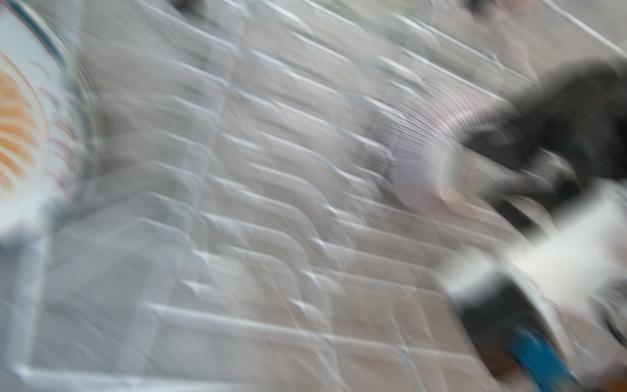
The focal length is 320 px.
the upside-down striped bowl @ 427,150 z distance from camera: 25.6 cm
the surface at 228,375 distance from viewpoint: 36.3 cm
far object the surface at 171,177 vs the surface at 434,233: The surface at 434,233
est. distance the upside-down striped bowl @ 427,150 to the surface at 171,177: 21.8 cm
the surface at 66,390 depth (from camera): 33.0 cm
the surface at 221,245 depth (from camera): 31.2 cm
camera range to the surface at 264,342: 35.8 cm
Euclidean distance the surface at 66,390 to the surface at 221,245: 20.4 cm
